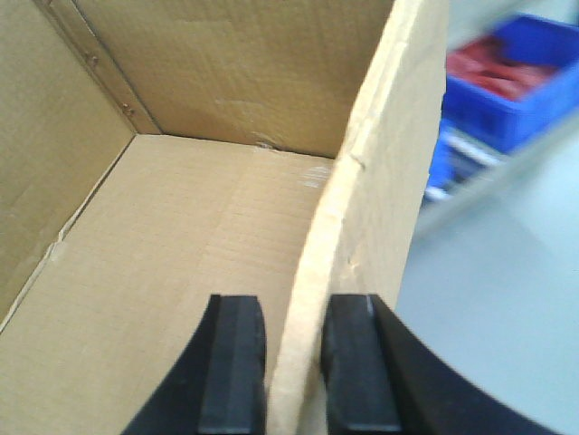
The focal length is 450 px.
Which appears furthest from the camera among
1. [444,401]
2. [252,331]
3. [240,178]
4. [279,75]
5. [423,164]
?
[240,178]

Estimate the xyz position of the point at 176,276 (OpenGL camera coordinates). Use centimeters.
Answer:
(-8.1, -5.4, -32.6)

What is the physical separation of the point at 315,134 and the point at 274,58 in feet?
0.213

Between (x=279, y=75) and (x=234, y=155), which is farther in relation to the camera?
(x=234, y=155)

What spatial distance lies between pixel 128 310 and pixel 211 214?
92 millimetres

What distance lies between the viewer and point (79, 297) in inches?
13.17

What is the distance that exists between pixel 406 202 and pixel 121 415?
0.225 metres

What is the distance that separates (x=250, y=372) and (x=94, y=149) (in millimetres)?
358

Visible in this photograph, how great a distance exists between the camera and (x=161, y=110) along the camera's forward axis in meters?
0.393

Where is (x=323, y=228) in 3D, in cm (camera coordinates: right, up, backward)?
(0.9, -0.7, -11.1)

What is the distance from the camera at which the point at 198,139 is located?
15.83 inches

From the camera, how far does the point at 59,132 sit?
0.368m

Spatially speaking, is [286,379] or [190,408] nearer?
[190,408]

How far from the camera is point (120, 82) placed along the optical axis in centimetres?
38.7

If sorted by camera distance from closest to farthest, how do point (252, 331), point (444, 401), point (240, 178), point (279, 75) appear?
point (444, 401)
point (252, 331)
point (279, 75)
point (240, 178)

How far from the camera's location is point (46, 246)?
1.198ft

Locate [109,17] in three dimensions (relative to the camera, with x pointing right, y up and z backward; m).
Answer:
(-0.130, 0.135, -0.331)

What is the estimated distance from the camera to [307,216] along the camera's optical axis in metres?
0.342

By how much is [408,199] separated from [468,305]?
92.0 cm

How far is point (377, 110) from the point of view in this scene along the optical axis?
0.129 metres

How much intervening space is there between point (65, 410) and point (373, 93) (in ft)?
0.936

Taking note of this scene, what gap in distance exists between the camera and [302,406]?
0.305ft
